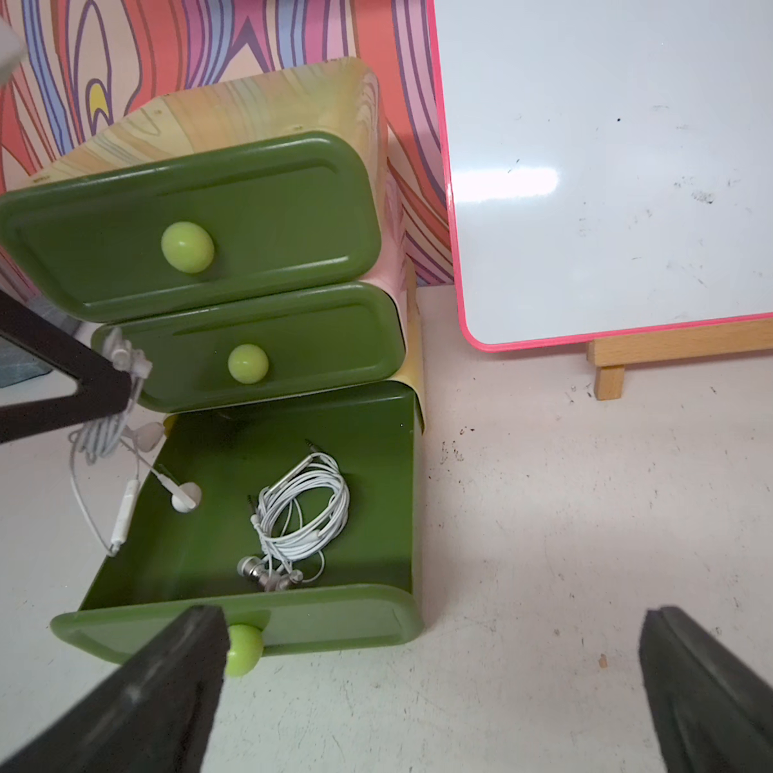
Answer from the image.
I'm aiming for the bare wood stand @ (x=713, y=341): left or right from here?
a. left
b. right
b.
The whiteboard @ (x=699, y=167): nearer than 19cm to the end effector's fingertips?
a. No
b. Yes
a.
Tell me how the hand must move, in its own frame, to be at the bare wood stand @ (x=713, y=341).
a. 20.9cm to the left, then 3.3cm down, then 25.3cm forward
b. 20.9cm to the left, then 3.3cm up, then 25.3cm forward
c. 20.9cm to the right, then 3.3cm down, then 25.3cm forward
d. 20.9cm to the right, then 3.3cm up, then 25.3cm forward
c.
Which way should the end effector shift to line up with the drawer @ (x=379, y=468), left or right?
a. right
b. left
b.
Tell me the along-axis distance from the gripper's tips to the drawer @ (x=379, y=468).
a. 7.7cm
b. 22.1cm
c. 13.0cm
b.
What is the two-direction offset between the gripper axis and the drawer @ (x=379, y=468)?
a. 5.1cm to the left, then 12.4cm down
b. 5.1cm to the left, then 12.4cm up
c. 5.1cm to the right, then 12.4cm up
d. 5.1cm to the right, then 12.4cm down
a.
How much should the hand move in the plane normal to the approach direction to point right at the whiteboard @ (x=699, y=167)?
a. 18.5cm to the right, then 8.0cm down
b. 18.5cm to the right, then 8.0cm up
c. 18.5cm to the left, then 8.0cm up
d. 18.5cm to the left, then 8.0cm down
b.
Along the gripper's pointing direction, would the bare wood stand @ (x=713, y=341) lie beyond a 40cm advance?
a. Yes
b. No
b.
